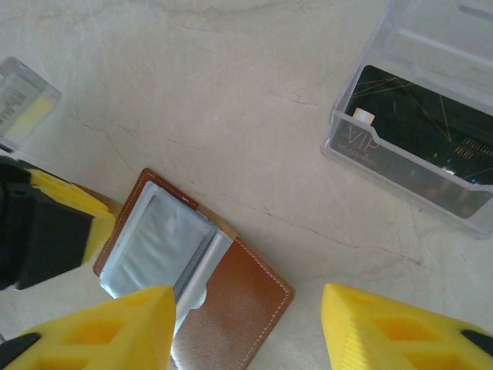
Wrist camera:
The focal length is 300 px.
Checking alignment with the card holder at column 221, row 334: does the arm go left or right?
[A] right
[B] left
B
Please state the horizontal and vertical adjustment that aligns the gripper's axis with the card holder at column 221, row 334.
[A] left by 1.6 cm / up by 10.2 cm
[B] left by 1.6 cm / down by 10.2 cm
B
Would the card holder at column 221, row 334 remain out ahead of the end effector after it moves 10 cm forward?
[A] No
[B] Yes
A
